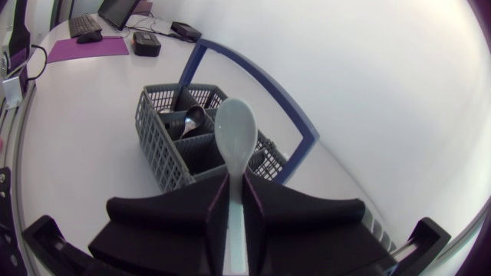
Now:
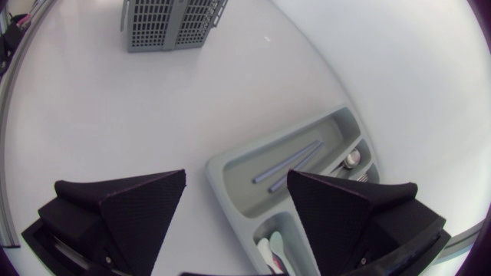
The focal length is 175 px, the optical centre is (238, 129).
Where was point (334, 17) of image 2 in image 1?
[330, 103]
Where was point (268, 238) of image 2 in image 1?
out of view
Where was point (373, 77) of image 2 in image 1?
[369, 152]
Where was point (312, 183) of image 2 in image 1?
on the gripper
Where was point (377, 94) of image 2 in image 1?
[374, 166]
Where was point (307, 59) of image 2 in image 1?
[316, 158]
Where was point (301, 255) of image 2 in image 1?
out of view
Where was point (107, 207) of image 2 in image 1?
on the gripper
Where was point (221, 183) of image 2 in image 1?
out of view
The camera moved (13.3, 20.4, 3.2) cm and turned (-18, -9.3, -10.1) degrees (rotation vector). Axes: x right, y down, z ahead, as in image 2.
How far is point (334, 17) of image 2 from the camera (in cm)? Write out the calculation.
In image 1: (330, 103)
Lens distortion: too large to triangulate
Depth by eye ≈ 47.1 cm
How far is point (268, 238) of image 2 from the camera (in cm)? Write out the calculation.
In image 1: out of view, so can't triangulate
Depth by eye ≈ 19.6 cm
